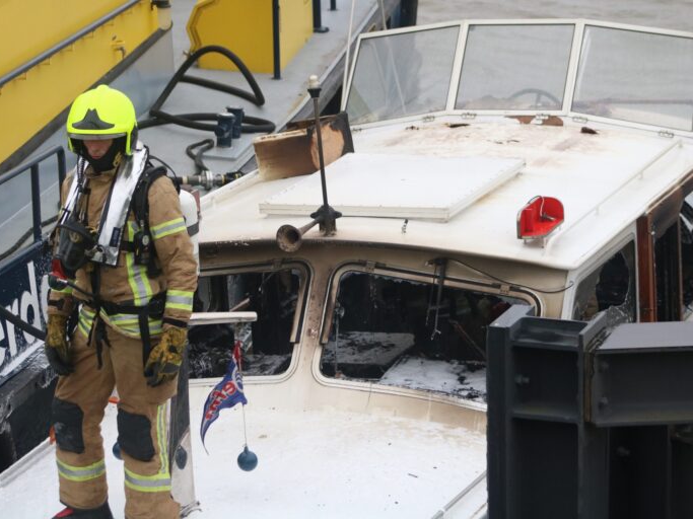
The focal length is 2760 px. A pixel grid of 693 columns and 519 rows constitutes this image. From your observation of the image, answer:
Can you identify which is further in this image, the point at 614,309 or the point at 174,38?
the point at 174,38

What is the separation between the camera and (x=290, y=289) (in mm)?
11985

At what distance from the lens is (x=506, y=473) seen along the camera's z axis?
25.9 feet

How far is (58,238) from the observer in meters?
9.17

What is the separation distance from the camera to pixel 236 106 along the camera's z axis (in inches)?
735

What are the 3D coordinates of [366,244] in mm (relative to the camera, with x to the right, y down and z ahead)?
(80, -58, 10914)

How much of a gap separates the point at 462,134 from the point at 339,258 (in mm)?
2674

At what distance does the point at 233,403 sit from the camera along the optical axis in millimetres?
9665

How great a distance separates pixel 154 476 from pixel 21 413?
385 cm

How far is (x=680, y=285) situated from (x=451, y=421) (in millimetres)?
2250

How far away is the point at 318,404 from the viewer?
10899mm

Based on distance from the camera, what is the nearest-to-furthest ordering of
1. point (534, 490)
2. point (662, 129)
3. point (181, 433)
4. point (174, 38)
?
point (534, 490), point (181, 433), point (662, 129), point (174, 38)

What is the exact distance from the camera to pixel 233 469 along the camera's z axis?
10.1m

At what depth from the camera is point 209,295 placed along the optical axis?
12.2 metres

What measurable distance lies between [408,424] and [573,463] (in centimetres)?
274

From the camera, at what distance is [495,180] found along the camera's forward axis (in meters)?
11.7

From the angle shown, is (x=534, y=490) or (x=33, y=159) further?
(x=33, y=159)

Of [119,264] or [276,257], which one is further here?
[276,257]

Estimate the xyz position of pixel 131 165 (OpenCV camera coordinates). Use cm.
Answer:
(-70, -30, 898)

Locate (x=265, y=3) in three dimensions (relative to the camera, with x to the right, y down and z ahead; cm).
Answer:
(-57, -179, 1933)

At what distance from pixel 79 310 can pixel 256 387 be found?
180cm

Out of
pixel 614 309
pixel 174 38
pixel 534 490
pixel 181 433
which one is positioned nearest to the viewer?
pixel 534 490

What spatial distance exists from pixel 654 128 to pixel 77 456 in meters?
5.29
